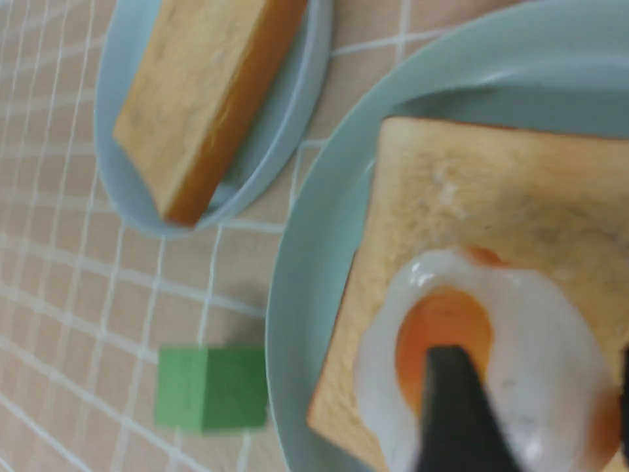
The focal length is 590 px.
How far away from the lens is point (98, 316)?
14.47 inches

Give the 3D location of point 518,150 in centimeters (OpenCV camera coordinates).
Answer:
(5.2, -2.2, 15.3)

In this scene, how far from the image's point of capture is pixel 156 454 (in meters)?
0.304

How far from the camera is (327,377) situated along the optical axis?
207 millimetres

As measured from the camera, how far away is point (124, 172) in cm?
34.5

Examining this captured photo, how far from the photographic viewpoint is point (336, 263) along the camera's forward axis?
233 mm

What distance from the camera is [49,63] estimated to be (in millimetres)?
475

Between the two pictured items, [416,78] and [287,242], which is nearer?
[416,78]

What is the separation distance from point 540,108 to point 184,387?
0.169 m

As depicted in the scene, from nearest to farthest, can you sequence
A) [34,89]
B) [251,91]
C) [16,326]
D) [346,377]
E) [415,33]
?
[346,377] → [415,33] → [251,91] → [16,326] → [34,89]

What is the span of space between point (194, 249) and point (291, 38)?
0.117 m

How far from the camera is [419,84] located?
0.684ft

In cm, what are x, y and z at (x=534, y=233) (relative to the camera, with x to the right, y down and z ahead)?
(5.6, -0.1, 15.3)

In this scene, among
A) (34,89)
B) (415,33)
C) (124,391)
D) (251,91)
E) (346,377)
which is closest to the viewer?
(346,377)

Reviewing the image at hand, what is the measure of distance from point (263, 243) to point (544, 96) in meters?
0.136

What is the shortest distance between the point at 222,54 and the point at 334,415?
15.9cm

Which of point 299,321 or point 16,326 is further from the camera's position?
point 16,326

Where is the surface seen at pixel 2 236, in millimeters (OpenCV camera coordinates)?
(-263, 1, 499)

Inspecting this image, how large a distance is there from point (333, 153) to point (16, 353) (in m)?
0.338

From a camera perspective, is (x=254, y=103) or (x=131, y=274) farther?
(x=131, y=274)

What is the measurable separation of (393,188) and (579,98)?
0.199ft

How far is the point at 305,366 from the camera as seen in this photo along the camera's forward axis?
23.3 centimetres

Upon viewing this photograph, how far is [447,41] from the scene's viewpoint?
0.642 ft
